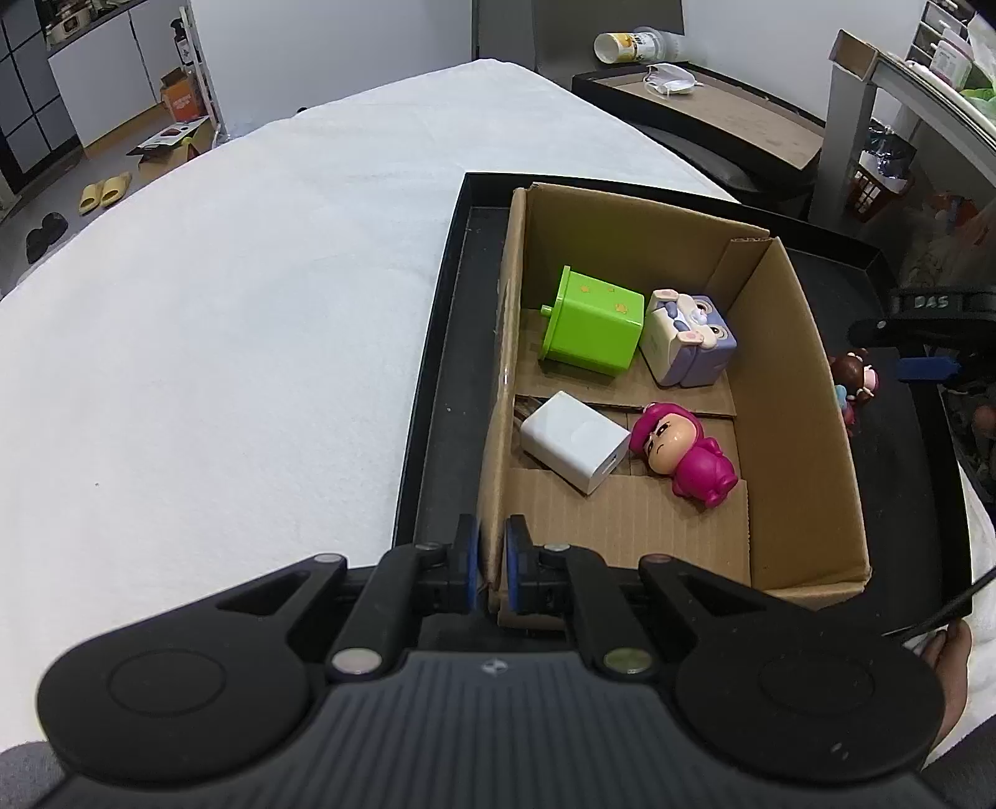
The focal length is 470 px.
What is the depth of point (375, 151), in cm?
40.6
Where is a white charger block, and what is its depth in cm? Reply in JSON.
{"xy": [582, 445], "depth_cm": 21.6}
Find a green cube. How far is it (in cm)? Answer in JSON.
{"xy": [596, 318], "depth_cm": 22.5}
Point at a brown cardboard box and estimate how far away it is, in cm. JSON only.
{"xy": [786, 532], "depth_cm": 18.2}
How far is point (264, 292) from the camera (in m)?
0.310
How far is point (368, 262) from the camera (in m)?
0.322
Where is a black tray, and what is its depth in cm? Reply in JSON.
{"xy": [458, 341], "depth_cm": 28.0}
